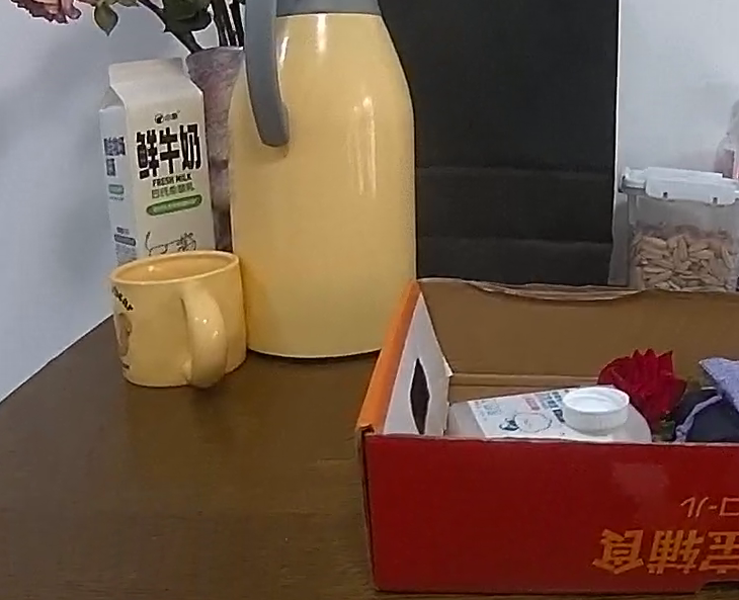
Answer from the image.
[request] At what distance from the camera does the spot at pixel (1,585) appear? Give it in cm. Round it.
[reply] 30
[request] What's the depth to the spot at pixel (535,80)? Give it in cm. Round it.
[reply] 62
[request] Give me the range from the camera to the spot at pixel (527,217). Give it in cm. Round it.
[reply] 65
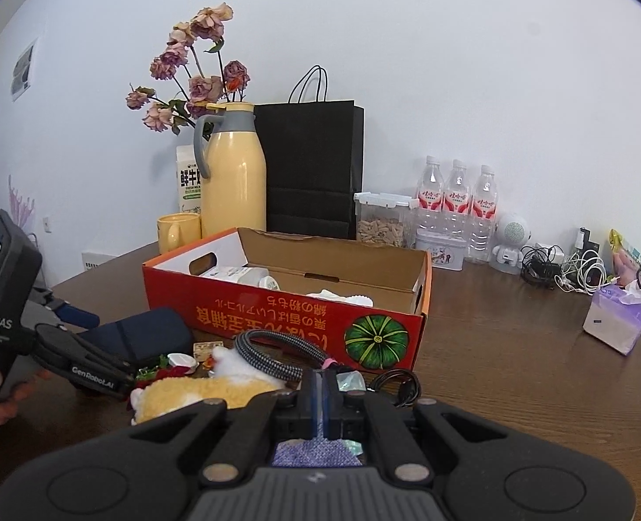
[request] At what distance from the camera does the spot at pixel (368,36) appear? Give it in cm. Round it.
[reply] 66
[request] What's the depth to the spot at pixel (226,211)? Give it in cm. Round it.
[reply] 62
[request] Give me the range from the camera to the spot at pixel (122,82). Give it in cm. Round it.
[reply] 91
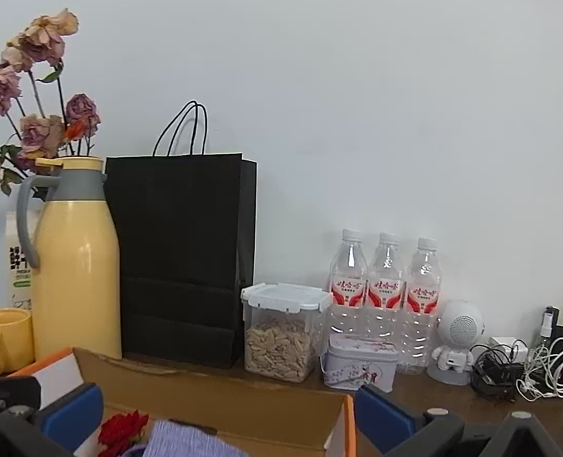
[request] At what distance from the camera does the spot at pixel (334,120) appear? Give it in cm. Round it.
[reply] 66
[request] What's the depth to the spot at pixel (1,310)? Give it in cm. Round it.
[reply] 49
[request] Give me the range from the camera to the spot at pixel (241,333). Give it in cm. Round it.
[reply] 60
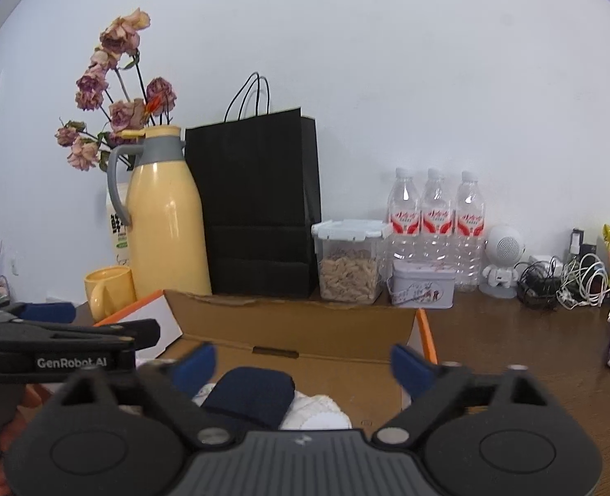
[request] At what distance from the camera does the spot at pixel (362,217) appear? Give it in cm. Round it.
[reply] 60
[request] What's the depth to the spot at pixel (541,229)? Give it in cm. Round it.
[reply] 50
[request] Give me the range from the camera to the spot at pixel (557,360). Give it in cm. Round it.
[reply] 27
